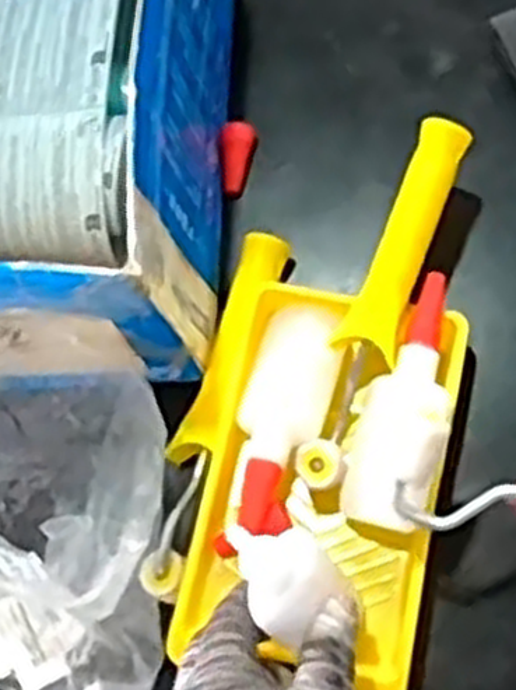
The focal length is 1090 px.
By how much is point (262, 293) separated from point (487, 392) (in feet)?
0.46

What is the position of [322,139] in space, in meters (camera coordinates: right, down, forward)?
(0.038, -0.123, 0.644)

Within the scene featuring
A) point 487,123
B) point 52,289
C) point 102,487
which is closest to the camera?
point 52,289

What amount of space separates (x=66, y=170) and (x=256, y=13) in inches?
6.60

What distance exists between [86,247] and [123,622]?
0.656ft

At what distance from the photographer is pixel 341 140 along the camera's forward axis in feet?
2.10

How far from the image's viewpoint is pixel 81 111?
60.8cm

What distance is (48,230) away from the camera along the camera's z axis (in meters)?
0.60

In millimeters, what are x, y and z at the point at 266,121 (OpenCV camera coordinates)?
(5, -136, 653)

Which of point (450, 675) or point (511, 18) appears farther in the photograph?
point (511, 18)

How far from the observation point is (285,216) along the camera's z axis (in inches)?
25.10

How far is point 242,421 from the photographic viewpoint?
0.57m

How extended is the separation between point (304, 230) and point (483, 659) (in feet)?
0.84

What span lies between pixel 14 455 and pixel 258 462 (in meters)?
0.13

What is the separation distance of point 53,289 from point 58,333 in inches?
2.24

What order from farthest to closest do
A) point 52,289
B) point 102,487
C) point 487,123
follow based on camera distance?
point 487,123 → point 102,487 → point 52,289

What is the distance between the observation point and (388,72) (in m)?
0.64

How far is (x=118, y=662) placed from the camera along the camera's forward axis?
0.56 m

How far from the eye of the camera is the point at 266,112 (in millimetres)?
654

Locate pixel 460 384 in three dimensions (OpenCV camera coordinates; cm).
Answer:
(10.6, 2.0, 56.5)

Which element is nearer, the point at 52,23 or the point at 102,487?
the point at 102,487

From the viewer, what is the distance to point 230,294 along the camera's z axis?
609 mm
